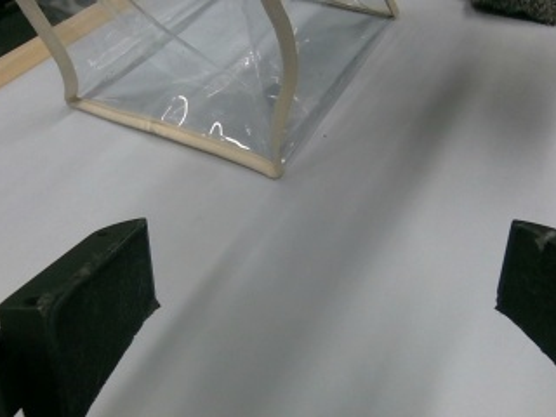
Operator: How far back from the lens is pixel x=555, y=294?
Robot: 66 mm.
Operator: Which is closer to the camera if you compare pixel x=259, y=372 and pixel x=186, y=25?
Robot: Pixel x=259, y=372.
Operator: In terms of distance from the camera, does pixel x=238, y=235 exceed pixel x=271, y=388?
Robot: Yes.
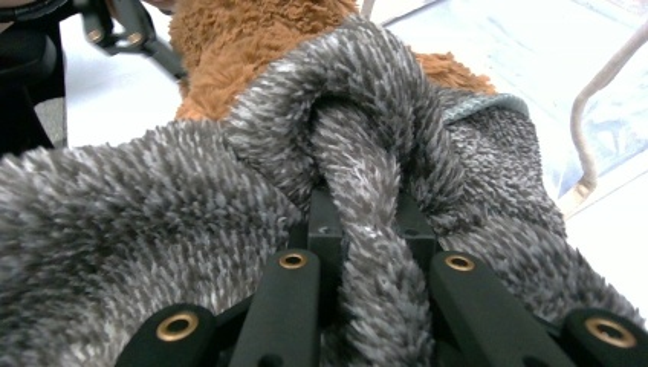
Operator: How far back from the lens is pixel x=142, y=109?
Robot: 318 mm.
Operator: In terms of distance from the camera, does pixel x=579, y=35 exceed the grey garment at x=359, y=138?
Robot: Yes.
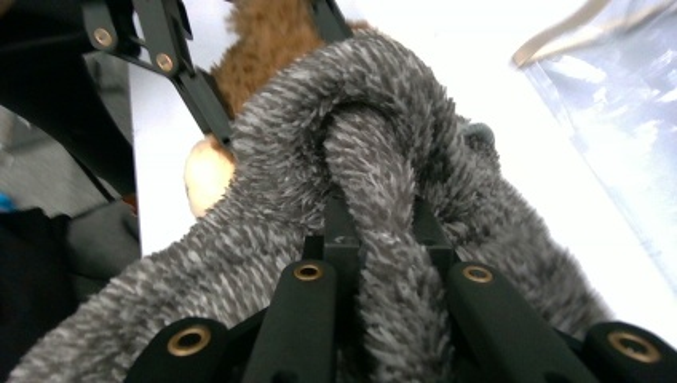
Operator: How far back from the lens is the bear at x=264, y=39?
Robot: 151 mm.
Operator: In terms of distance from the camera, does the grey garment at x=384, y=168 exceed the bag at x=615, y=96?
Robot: No.
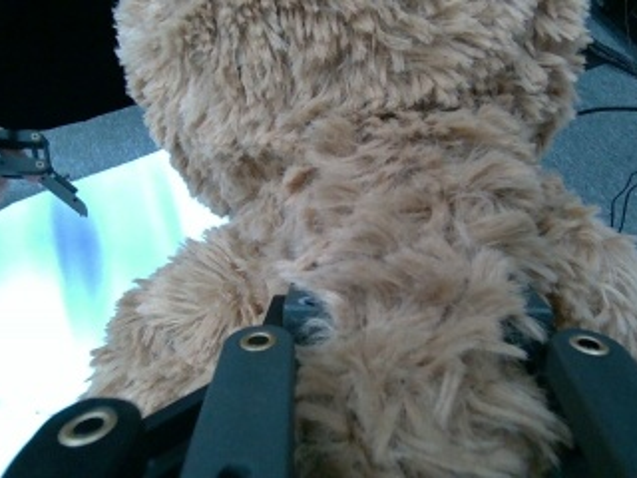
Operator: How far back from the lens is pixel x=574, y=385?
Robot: 60 mm.
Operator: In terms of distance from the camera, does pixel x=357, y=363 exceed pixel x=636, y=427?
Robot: Yes.
